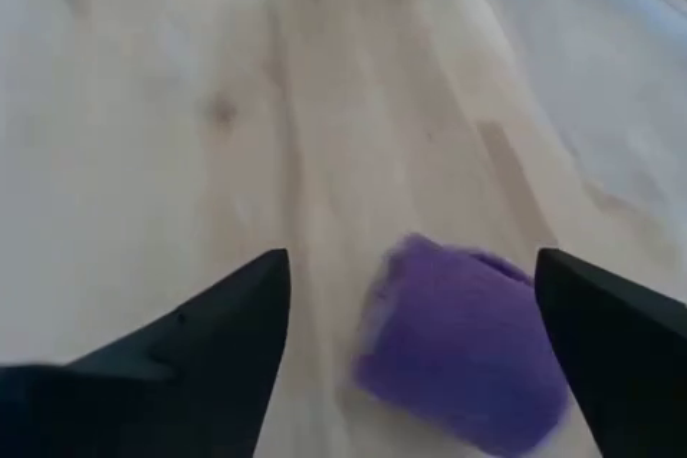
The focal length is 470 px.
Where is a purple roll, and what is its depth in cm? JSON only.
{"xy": [457, 363], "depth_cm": 12.9}
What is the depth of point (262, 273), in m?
0.09
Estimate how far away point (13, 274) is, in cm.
15.1
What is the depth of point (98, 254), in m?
0.16
